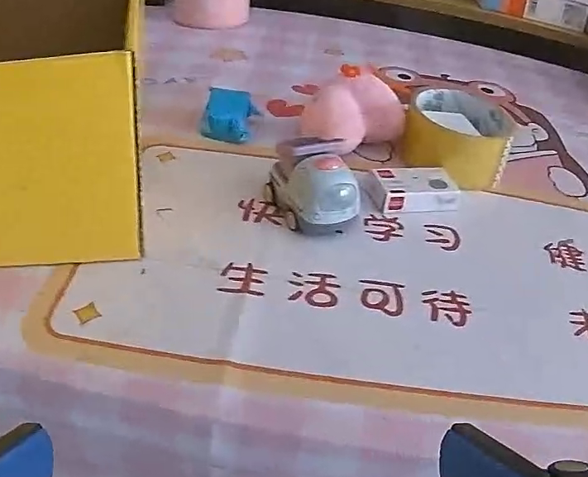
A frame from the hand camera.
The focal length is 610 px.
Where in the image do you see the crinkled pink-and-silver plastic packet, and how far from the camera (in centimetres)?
not visible
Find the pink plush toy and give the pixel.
(x=352, y=111)
